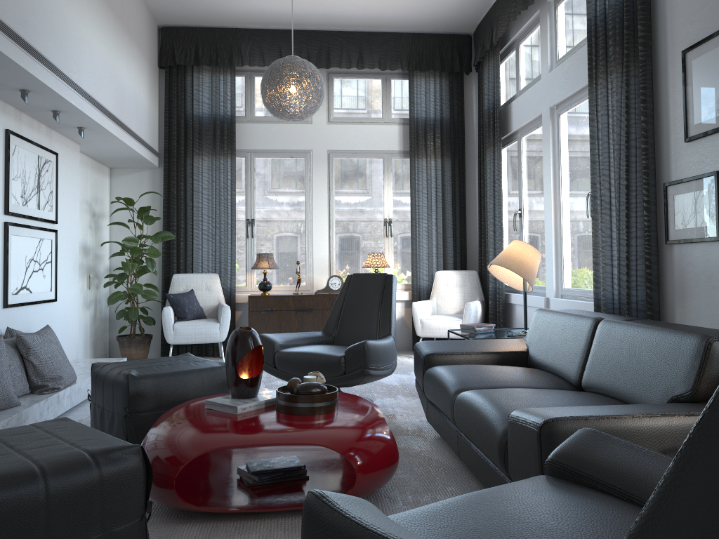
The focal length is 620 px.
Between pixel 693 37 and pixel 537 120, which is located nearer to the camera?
pixel 693 37

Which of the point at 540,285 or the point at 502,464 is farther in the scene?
the point at 540,285

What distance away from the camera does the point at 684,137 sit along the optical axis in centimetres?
313

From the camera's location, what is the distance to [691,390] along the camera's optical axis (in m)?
1.96

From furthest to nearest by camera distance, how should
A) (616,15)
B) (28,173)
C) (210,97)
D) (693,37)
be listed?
1. (210,97)
2. (28,173)
3. (616,15)
4. (693,37)

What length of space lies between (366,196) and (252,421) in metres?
4.44

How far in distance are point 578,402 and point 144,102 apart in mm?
4772

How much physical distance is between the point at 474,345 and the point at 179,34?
14.9ft

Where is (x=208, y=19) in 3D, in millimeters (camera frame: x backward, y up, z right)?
(-6087, 2205, -1480)

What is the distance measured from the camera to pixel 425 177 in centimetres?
644

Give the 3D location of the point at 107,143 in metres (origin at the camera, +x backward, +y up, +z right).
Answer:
(-5.05, 0.82, -2.04)

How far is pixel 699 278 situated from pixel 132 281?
187 inches

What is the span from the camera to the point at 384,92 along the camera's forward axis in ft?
21.4

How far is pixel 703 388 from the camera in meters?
1.94

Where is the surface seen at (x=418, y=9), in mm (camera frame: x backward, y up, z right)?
(-5911, 2235, 557)

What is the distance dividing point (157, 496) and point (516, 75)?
478cm

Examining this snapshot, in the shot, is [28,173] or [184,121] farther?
[184,121]

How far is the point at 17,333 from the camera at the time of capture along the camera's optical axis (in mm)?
3754

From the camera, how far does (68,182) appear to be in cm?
483

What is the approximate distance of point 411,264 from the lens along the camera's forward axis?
652 cm

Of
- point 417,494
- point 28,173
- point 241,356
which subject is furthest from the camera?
point 28,173

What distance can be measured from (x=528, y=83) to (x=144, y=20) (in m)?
3.51

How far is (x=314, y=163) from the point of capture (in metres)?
6.44
